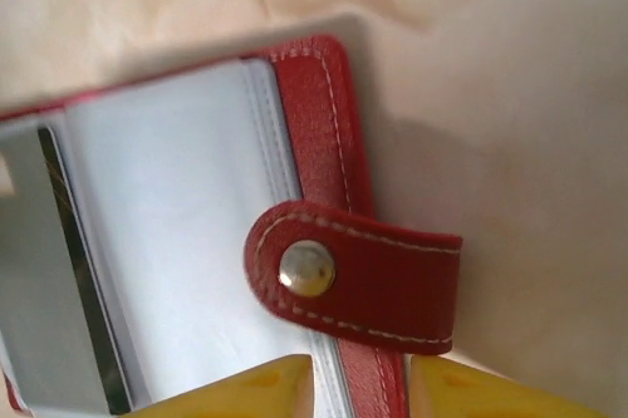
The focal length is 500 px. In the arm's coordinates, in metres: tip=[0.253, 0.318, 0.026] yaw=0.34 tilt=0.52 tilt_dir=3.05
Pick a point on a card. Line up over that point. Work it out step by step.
Card: at (33, 275)
Spot straight below the gripper: (382, 355)
Error right in the picture: about -0.111 m
Error up in the picture: about -0.002 m
Picture right, in the arm's axes = (cos(yaw), sin(yaw)) = (cos(0.34), sin(0.34)) = (0.943, 0.333)
Picture up, in the arm's axes = (-sin(yaw), cos(yaw)) = (-0.333, 0.943)
Move = error right * picture right + error up * picture up = -0.111 * (0.943, 0.333) + (-0.002) * (-0.333, 0.943) = (-0.104, -0.039) m
Goal = tip + move = (0.253, 0.318) + (-0.104, -0.039) = (0.149, 0.279) m
Distance to move = sqrt((-0.104)^2 + (-0.039)^2) = 0.111 m
Lined up before the move (within 0.02 m)? 0.111 >= 0.02, so no
